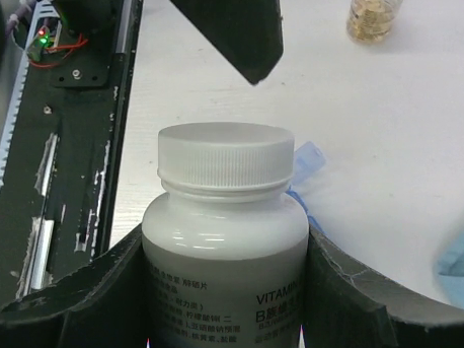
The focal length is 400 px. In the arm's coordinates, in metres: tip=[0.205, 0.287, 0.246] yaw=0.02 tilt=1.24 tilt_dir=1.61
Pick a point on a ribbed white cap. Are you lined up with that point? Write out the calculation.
Ribbed white cap: pixel (217, 156)
Spot straight below the gripper: (227, 228)
Error right in the image ≈ 0.001 m
Error up in the image ≈ 0.003 m
Image right, in the arm's axes = (cos(yaw), sin(yaw)) = (cos(0.02), sin(0.02)) = (1.000, 0.020)
Image up, in the arm's axes = (-sin(yaw), cos(yaw)) = (-0.020, 1.000)
Move = error right × image right + error up × image up = 0.001 × (1.000, 0.020) + 0.003 × (-0.020, 1.000) = (0.001, 0.003) m
New position = tip + move = (0.205, 0.287) + (0.001, 0.003) = (0.206, 0.290) m
Length of the move = √(0.001² + 0.003²) = 0.003 m
Lined up (within 0.02 m)? 0.003 < 0.02, so yes
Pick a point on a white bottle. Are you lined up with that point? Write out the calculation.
White bottle: pixel (226, 237)
Spot straight below the gripper: (227, 228)
Error right in the image ≈ 0.003 m
Error up in the image ≈ -0.015 m
Image right, in the arm's axes = (cos(yaw), sin(yaw)) = (cos(0.02), sin(0.02)) = (1.000, 0.020)
Image up, in the arm's axes = (-sin(yaw), cos(yaw)) = (-0.020, 1.000)
Move = error right × image right + error up × image up = 0.003 × (1.000, 0.020) + (-0.015) × (-0.020, 1.000) = (0.003, -0.015) m
New position = tip + move = (0.205, 0.287) + (0.003, -0.015) = (0.208, 0.272) m
Length of the move = √(0.003² + (-0.015)²) = 0.015 m
Lined up (within 0.02 m)? 0.015 < 0.02, so yes
